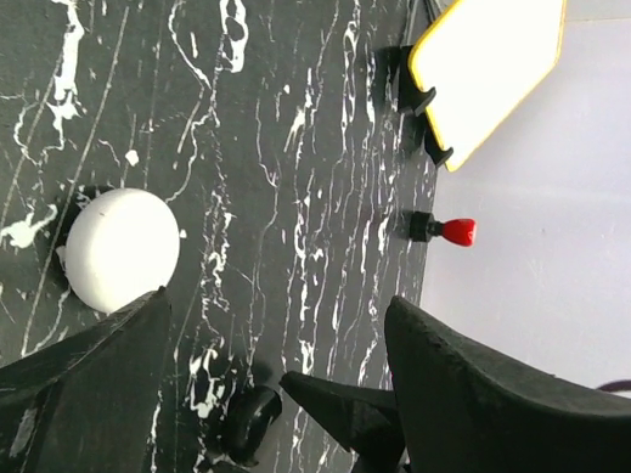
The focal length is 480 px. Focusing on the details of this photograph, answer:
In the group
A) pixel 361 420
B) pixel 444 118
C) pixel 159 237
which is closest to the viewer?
pixel 159 237

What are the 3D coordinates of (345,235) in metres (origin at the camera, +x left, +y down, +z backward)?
(-0.026, -0.001, -0.427)

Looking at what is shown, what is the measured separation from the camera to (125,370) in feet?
0.344

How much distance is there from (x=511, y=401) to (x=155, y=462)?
0.703ft

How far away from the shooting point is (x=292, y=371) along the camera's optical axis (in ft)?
1.091

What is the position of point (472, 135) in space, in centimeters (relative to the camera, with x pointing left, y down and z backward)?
(-20.8, -13.4, -65.1)

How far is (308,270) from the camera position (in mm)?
366

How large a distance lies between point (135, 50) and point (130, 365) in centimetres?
13.6

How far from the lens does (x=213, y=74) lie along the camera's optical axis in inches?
9.26

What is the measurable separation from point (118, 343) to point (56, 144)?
96 mm

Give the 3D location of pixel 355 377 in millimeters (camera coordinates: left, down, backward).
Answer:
(-42, 149, -506)

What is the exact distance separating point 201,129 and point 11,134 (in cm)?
9.7

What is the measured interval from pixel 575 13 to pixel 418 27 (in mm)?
296

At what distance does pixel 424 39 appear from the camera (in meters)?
0.434

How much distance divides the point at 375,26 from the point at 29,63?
340 mm

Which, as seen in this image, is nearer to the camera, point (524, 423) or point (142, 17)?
point (524, 423)

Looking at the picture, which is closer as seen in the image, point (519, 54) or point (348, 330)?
point (348, 330)

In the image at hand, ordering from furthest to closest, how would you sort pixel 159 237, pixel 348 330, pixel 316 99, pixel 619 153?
pixel 619 153 → pixel 348 330 → pixel 316 99 → pixel 159 237

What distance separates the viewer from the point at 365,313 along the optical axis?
0.504 metres

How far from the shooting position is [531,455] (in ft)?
0.204

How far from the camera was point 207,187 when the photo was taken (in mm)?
242

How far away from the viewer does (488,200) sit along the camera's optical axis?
2.439 ft

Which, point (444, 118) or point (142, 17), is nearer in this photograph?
point (142, 17)
